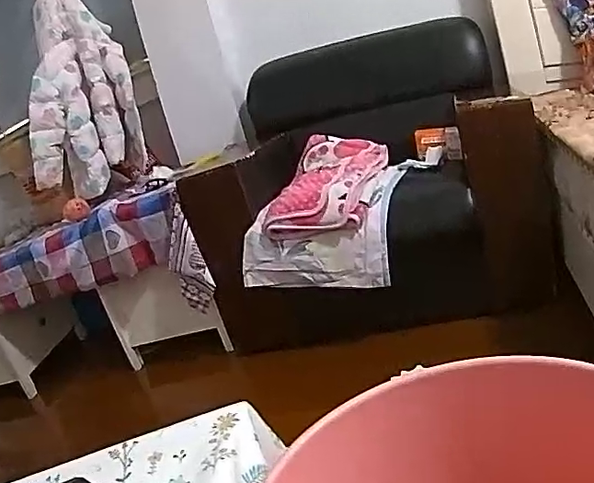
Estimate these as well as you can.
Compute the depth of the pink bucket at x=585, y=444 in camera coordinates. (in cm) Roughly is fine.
About 28 centimeters.
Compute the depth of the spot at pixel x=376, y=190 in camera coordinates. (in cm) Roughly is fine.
About 141 centimeters.
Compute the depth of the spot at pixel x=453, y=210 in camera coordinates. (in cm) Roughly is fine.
About 132 centimeters.
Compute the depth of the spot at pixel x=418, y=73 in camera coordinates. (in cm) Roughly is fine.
About 173 centimeters.
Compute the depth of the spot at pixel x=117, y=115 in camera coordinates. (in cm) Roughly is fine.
About 189 centimeters.
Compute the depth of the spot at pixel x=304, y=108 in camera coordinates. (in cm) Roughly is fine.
About 184 centimeters.
